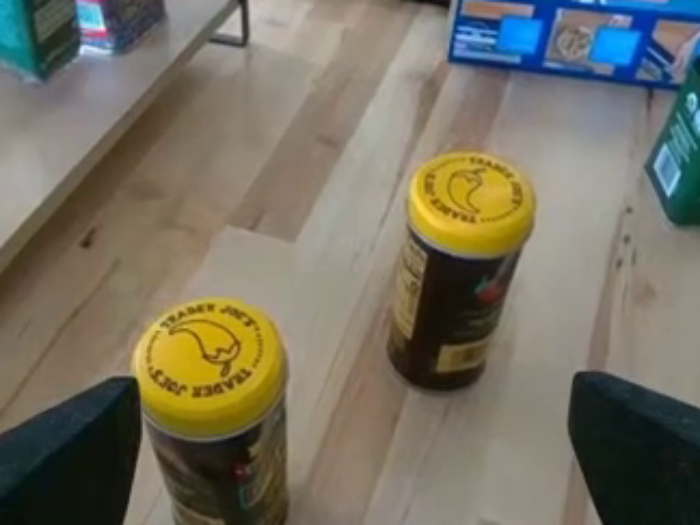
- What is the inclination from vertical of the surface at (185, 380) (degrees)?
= 82
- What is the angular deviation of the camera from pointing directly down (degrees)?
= 44
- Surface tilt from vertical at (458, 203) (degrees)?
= 85
